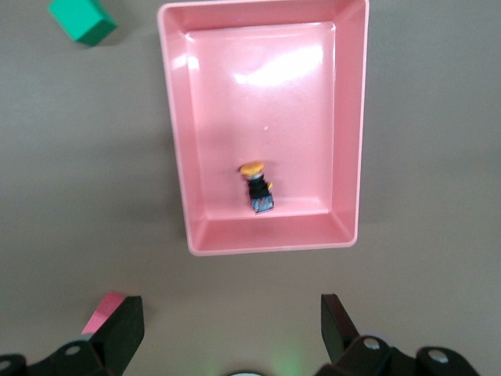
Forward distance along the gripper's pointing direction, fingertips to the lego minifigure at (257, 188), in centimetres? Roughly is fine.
33 centimetres

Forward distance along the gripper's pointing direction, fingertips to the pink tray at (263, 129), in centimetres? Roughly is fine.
33 centimetres

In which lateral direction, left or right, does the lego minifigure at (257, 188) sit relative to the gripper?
Right

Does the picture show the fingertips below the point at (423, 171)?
Yes

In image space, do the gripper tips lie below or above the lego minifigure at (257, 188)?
Below

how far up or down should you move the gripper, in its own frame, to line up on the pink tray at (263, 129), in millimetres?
Up by 116 millimetres

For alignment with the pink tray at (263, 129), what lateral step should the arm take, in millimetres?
Right by 31 millimetres

